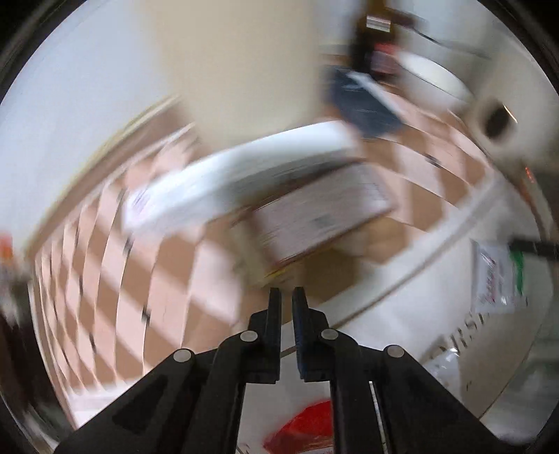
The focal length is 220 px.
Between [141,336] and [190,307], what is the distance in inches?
2.96

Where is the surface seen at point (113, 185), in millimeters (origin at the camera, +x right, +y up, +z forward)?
(-243, 74, 235)

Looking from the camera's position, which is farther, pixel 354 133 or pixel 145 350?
pixel 354 133

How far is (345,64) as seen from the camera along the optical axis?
25.4cm

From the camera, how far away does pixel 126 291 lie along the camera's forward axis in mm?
189

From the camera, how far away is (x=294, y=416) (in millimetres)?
137

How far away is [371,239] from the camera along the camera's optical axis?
17.7 centimetres

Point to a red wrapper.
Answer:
[304,429]

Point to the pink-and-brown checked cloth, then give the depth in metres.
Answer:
[115,279], 0.194 metres

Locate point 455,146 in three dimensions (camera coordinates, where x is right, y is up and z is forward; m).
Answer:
(0.233, 0.121, 0.195)

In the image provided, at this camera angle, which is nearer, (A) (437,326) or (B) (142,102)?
(A) (437,326)

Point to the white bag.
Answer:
(492, 284)

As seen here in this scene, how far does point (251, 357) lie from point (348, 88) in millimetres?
317

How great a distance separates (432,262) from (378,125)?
0.167 metres

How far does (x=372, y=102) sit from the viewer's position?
225 mm

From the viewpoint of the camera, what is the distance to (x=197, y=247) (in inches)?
7.62

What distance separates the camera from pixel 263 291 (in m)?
0.175

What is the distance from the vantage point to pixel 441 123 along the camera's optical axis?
208 mm

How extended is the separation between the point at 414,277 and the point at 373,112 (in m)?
0.201
